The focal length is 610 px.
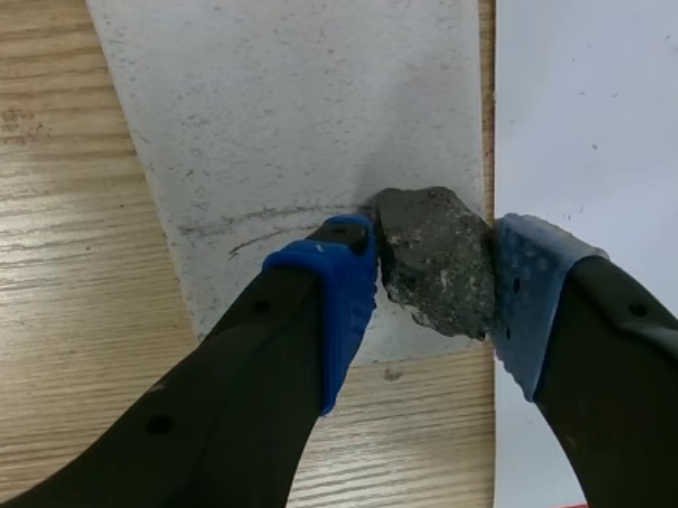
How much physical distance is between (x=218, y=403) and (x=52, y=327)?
7.8 cm

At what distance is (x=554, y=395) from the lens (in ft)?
0.36

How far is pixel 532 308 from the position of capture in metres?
0.11

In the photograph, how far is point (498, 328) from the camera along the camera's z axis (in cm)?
12.5

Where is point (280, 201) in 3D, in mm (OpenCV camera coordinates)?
(-10, -9, 109)

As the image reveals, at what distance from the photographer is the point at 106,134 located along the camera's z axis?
0.12 meters

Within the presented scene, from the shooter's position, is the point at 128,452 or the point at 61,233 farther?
the point at 61,233

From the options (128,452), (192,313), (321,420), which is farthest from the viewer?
(321,420)

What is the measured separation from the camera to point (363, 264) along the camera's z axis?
0.12 meters

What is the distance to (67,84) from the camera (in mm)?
111

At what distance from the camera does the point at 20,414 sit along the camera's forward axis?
0.15 metres

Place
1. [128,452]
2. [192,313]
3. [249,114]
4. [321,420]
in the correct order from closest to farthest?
[128,452] < [249,114] < [192,313] < [321,420]

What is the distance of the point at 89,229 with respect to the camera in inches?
4.95

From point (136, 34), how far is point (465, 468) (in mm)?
134

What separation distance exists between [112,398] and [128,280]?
0.115 ft

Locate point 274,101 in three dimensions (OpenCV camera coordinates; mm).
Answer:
(-10, -25, 100)

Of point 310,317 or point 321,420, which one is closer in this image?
point 310,317

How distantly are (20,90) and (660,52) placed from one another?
0.12 metres

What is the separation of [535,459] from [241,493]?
0.351 feet

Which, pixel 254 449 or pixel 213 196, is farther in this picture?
pixel 213 196

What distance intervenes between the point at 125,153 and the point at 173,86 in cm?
2.5

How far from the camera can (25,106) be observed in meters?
0.11

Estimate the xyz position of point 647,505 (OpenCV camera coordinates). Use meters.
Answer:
(0.044, 0.036, 0.085)
